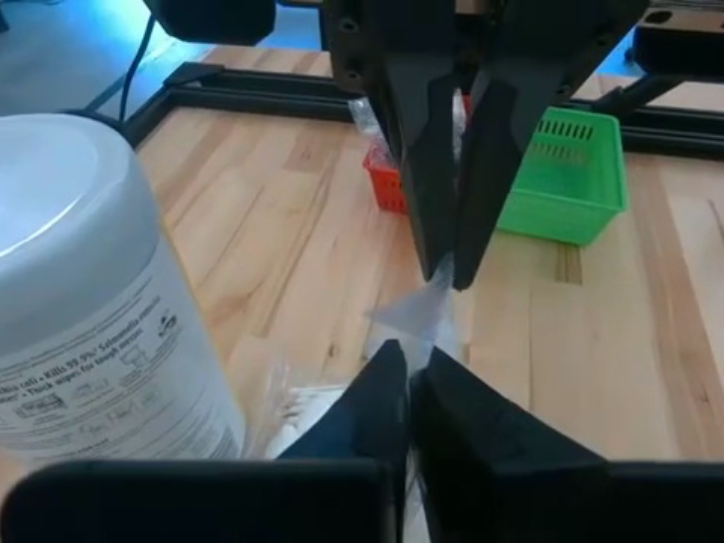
(1) depth check: the surface at column 110, row 276 vs the surface at column 266, row 119, which is farther
1. the surface at column 110, row 276
2. the surface at column 266, row 119
Solution: 2
(2) Find the depth of the surface at column 656, row 349.
1. 14.3 in
2. 7.1 in
Solution: 1
(3) For this image, is the camera closer to the surface at column 139, row 115 or not, when compared with the surface at column 83, row 395?
1. Yes
2. No
Solution: 2
(4) Please identify which of the surface at column 252, row 189 and the surface at column 474, row 223 is nearest the camera.
1. the surface at column 252, row 189
2. the surface at column 474, row 223
Solution: 2
(5) Any idea how far the surface at column 139, row 115 is from the surface at column 266, row 119?
1. 3.3 in
2. 1.0 in
3. 1.8 in
4. 6.0 in
Solution: 4
